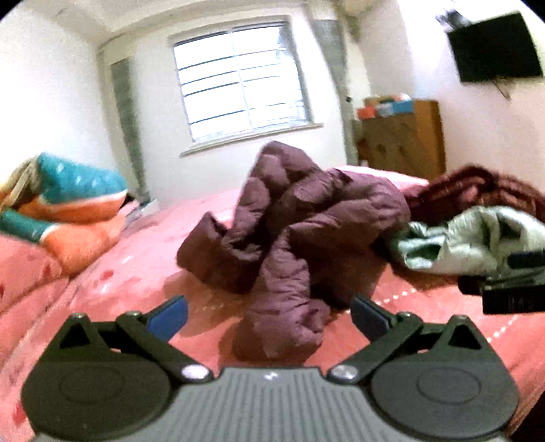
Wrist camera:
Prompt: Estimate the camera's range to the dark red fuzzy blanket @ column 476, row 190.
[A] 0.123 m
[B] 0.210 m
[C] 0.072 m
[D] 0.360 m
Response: D

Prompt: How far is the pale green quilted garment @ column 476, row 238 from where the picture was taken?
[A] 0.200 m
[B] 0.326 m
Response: B

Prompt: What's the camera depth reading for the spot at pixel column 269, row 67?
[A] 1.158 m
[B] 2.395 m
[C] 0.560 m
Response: B

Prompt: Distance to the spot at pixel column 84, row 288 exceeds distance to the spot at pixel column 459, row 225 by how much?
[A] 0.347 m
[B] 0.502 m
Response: A

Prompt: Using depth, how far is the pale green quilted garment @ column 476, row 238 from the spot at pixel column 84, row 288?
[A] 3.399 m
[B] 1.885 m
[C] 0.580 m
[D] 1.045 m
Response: D

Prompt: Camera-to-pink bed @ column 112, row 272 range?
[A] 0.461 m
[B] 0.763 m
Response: B

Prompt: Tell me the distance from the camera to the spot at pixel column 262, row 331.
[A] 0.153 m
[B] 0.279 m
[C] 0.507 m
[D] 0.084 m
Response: B

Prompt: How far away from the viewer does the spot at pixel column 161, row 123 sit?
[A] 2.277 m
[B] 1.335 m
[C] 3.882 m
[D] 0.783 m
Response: A

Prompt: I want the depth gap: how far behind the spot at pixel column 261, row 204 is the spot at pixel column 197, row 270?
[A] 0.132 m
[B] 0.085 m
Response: A

